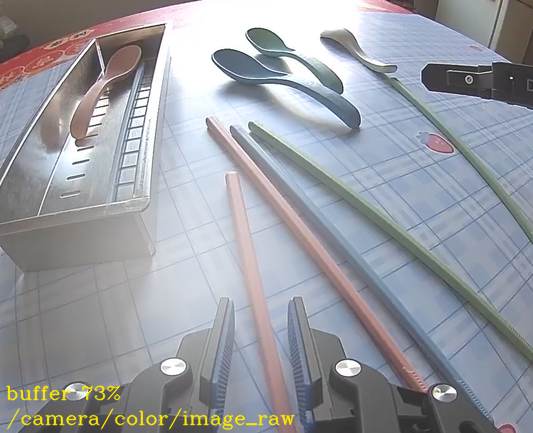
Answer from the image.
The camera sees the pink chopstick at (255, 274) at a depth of 14 cm.
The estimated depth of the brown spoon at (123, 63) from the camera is 28 cm.
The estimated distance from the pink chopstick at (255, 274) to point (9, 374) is 13 cm.
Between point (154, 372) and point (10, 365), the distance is 10 cm.
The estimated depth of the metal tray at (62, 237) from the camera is 12 cm.
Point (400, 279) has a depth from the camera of 14 cm.
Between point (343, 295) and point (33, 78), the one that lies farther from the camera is point (33, 78).
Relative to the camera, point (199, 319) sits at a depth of 13 cm.
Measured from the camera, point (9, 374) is 10 cm away.
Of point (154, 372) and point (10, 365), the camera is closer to point (154, 372).
